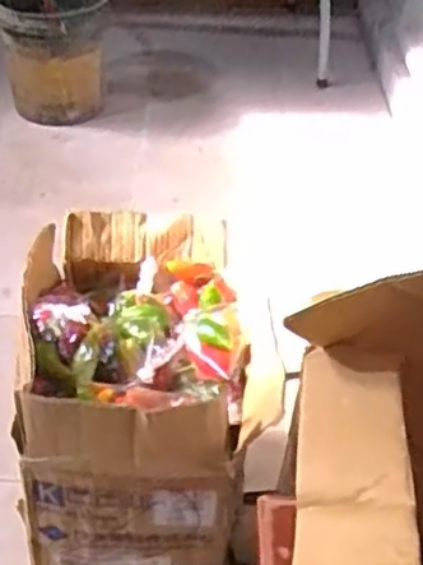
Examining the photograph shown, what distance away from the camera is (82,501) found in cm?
97.5

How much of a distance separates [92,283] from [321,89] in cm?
153.5

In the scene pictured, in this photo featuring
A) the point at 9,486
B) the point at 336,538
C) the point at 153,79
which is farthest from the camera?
the point at 153,79

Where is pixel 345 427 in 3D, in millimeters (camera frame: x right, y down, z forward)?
(86, 93, 515)

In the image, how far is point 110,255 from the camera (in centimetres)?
119.7

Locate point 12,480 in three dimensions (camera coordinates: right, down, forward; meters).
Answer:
(-0.329, 0.326, 1.309)

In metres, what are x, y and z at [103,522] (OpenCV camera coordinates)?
(-0.135, 0.300, 0.997)

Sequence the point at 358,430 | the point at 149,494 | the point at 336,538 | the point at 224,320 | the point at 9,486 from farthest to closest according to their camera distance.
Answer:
the point at 9,486
the point at 224,320
the point at 149,494
the point at 358,430
the point at 336,538

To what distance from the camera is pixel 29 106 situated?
237.0 cm

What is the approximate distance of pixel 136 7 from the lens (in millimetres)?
2812

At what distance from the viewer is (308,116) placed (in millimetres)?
2386

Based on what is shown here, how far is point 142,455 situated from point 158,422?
5.6 cm

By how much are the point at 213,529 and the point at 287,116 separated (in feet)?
5.28

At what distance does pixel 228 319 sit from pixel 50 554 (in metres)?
0.39

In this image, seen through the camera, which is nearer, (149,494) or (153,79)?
(149,494)

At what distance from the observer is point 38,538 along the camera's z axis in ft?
3.28

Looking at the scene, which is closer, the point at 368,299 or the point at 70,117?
the point at 368,299

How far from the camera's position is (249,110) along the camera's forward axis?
2406mm

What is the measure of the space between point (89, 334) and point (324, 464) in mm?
550

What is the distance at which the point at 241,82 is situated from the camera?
2.60 m

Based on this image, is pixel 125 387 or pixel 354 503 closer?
pixel 354 503

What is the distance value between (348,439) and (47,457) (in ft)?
1.70

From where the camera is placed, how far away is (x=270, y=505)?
76.9cm
